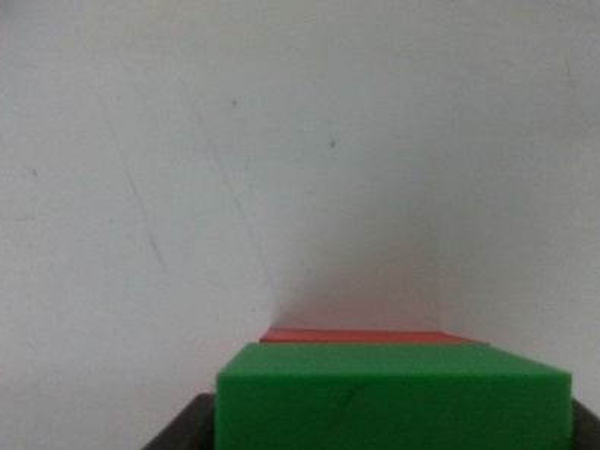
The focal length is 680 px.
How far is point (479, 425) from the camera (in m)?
0.099
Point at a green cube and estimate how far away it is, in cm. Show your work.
Location: (395, 443)
Endpoints: (215, 443), (570, 443)
Apparent size = 570 - 215 = 355 px
Physical size ~ 5.1 cm
Depth = focal length * physical size / apparent size = 680 * 5.1 / 355 = 9.8 cm
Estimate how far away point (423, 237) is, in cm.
19.6
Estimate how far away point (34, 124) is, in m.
0.186
